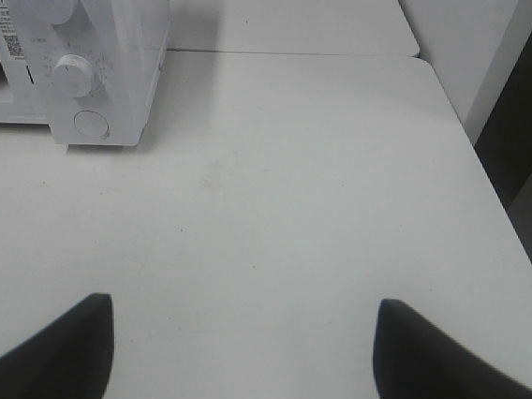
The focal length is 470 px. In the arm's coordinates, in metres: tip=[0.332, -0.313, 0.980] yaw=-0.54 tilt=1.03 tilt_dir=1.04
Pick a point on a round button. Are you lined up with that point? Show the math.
Round button: pixel (91, 125)
Where the gripper would land, going straight down: below the image
Gap right in the image ≈ -0.164 m
Gap up in the image ≈ 0.333 m
Image right, in the arm's axes = (cos(yaw), sin(yaw)) = (cos(-0.54), sin(-0.54)) = (0.858, -0.514)
Image up, in the arm's axes = (-sin(yaw), cos(yaw)) = (0.514, 0.858)
Move = gap right × image right + gap up × image up = -0.164 × (0.858, -0.514) + 0.333 × (0.514, 0.858) = (0.030, 0.370) m
New position = tip + move = (0.332, -0.313) + (0.030, 0.370) = (0.362, 0.057) m
Distance to move = √(0.030² + 0.370²) = 0.371 m
Lined up (within 0.02 m)? 0.371 ≥ 0.02, so no
